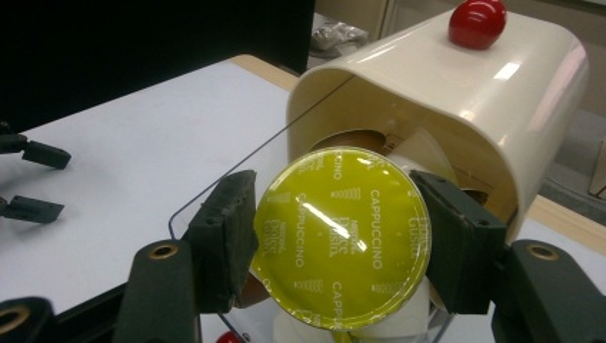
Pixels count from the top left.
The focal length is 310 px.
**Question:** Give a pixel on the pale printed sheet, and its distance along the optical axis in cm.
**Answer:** No pale printed sheet in this image.

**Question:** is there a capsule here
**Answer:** Yes.

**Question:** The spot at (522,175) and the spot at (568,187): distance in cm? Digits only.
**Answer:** 167.7

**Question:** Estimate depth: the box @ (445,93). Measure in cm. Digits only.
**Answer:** 12.3

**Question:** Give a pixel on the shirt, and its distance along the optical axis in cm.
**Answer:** Can't see any shirt.

